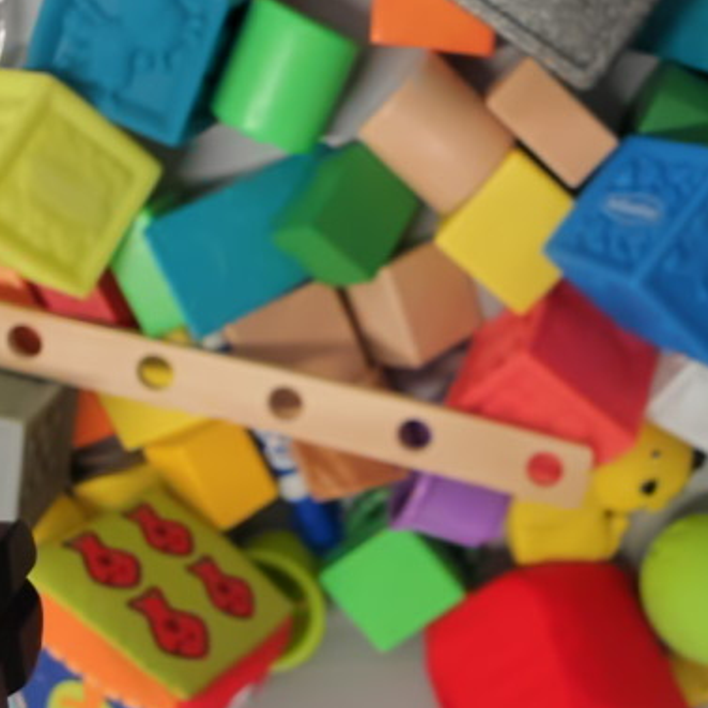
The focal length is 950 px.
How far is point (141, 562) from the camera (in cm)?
34.8
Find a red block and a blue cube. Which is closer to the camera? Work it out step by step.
Red block: at (549, 658), depth ≈ 36.8 cm
Blue cube: at (675, 241), depth ≈ 29.6 cm
Compare the depths: 29.6 < 36.8
Closer to the camera: blue cube
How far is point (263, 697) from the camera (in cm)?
41.2
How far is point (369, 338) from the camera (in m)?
0.389
